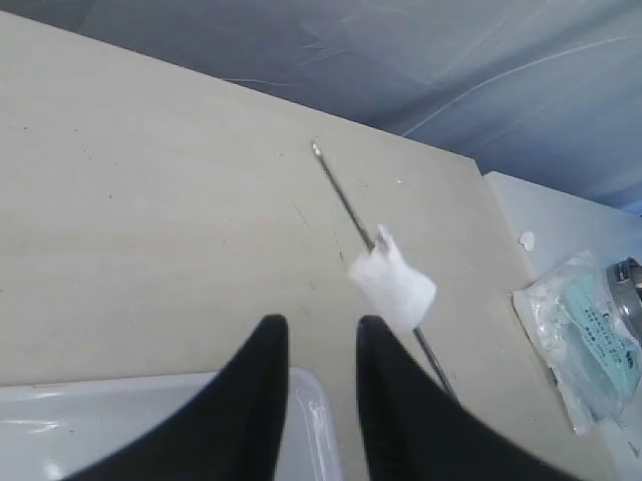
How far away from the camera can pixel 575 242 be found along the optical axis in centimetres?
105.6

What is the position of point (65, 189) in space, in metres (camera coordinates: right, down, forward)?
(-0.159, -0.018, 0.312)

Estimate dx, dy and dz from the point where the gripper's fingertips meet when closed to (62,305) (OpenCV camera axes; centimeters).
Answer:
(-14.6, 1.7, 16.0)

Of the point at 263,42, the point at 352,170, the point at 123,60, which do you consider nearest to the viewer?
the point at 123,60

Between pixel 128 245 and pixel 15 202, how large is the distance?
68mm

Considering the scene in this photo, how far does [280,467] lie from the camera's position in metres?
0.33

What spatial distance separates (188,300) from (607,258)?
1.15 metres

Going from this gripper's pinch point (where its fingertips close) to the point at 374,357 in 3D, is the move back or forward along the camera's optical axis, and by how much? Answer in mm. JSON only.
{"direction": "back", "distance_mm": 18}

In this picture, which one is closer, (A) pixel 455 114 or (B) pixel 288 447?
(B) pixel 288 447

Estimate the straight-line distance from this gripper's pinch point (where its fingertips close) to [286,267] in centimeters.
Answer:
30.3

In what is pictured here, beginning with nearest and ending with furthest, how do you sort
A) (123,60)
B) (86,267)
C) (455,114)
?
(86,267) < (123,60) < (455,114)

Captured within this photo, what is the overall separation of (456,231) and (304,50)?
0.33 meters

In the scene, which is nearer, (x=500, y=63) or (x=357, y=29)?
(x=357, y=29)

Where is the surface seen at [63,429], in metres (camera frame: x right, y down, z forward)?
(-0.128, 0.106, 0.250)

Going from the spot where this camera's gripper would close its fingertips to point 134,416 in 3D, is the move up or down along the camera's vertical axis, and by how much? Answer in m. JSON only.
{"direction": "down", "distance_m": 0.078}

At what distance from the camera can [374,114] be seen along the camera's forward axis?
0.84 metres

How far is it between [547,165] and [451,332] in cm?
82.9

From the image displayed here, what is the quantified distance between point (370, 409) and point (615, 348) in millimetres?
805

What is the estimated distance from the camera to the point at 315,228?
0.47 m

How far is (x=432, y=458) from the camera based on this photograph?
0.218ft

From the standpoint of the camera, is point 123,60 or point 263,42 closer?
point 123,60

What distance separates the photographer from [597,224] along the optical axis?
1.28 m

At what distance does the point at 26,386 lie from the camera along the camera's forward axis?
0.24 meters

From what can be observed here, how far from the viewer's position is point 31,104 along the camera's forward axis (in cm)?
32.2

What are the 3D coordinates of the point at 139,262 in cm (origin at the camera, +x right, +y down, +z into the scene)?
(-11.8, 2.9, 32.5)

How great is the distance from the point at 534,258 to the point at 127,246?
70.2cm

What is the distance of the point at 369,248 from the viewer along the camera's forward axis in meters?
0.52
